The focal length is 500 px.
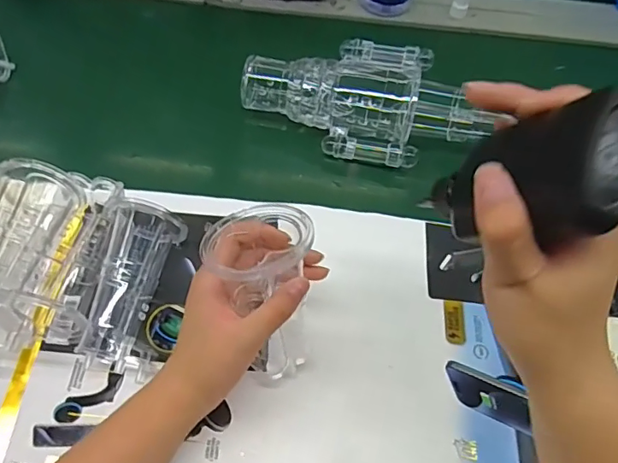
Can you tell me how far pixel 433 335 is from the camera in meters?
0.422

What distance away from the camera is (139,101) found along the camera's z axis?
78.7 centimetres

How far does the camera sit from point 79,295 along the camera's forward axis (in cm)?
40.7

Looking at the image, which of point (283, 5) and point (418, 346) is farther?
point (283, 5)

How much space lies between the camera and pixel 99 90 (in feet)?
2.408

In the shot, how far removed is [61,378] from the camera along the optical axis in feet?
1.248

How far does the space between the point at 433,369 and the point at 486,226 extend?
0.240 metres

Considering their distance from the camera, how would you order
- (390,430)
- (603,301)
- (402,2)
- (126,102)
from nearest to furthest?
(603,301) < (390,430) < (402,2) < (126,102)

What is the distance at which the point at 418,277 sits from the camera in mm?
426

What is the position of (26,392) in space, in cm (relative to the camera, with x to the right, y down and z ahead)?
(-22.1, 12.6, 37.4)

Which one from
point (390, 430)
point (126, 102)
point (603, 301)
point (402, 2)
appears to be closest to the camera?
point (603, 301)

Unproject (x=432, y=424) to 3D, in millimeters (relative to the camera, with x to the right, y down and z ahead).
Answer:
(97, 154, 391)

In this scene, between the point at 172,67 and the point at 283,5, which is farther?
the point at 172,67

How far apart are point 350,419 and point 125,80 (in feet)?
2.013

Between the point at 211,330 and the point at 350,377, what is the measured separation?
0.141m

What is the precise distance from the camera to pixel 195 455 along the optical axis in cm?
36.1

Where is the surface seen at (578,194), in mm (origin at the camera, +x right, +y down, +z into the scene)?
(97, -13, 185)

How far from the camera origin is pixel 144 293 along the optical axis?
1.323 ft

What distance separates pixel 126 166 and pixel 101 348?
1.666ft

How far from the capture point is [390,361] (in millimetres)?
413

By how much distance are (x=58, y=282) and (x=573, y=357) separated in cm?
36.8

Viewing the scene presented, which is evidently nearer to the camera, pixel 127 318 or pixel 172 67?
pixel 127 318

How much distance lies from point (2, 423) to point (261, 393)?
0.641 feet
